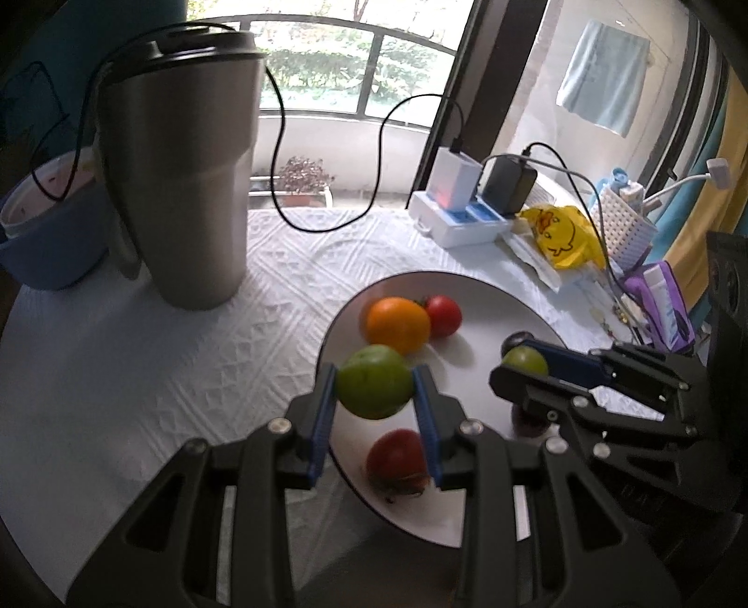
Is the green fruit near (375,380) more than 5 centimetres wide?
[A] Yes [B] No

[B] No

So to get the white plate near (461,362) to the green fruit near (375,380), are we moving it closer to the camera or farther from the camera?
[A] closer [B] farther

[A] closer

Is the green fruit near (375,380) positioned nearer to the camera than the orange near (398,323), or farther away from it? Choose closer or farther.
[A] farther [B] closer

[B] closer

